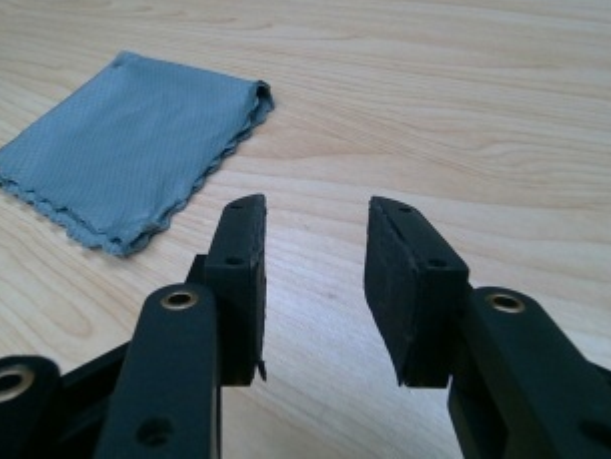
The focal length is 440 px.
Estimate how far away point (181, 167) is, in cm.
21.5
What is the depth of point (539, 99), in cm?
21.1
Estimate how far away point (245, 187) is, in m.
0.201
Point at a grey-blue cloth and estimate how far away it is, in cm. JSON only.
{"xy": [113, 159], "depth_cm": 22.9}
